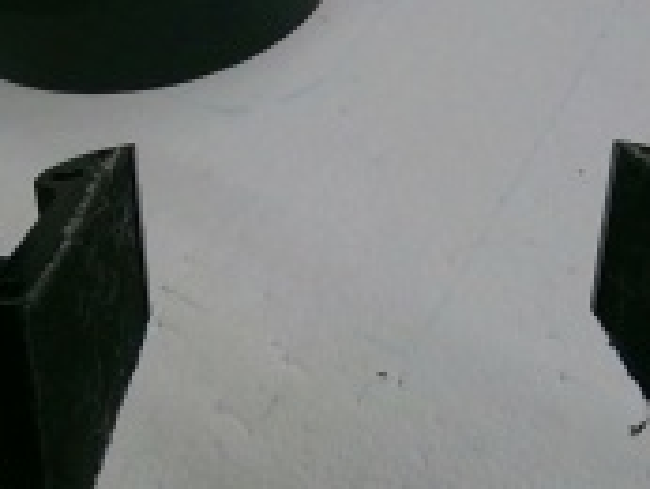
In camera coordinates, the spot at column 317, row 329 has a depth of 0.201 m.
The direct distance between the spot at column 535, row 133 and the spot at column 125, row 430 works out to 0.145 m.
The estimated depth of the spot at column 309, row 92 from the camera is 0.262 m.
